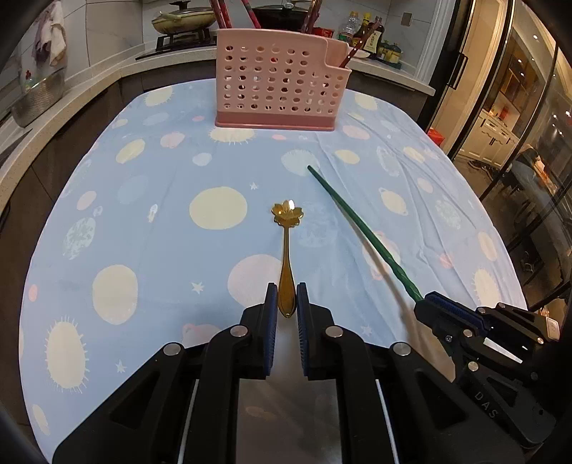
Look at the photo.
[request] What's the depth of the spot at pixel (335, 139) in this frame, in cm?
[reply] 29.9cm.
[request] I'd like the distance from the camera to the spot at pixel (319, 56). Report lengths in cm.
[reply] 21.1cm.
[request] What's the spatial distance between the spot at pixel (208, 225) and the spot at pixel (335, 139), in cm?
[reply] 22.4cm.
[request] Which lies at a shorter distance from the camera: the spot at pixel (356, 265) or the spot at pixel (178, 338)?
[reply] The spot at pixel (178, 338).
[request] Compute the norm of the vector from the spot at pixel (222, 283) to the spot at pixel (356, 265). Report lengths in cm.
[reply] 10.9cm.
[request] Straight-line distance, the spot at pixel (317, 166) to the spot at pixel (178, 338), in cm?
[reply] 22.4cm.
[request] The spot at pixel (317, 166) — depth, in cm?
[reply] 25.0cm.
